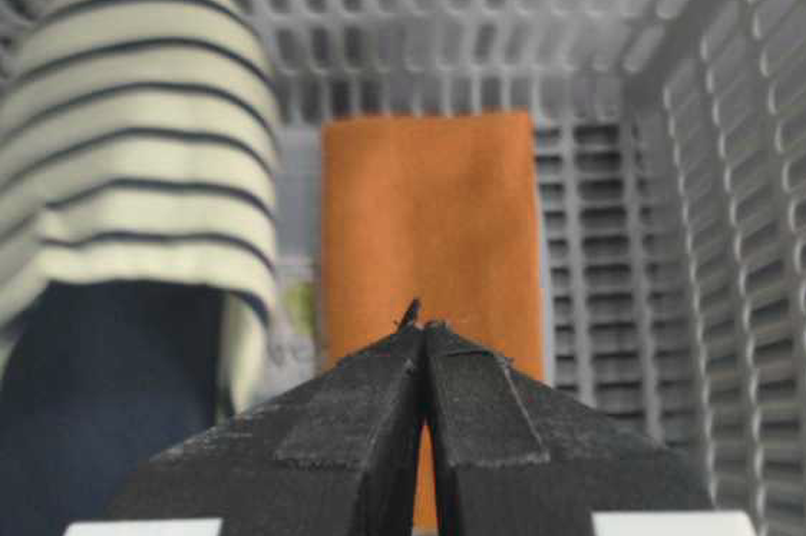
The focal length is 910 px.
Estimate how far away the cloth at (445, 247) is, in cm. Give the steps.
Real span: about 8.0 cm
Endpoints: (321, 251), (538, 245)
Span in the image = sqrt((538 - 321)^2 + (251 - 245)^2) = 217 px
Distance from the camera = focal length * real span / span in the image = 910 * 8.0 / 217 = 33.5 cm
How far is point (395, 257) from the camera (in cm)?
33.2
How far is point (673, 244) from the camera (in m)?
0.412
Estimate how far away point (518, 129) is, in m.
0.335
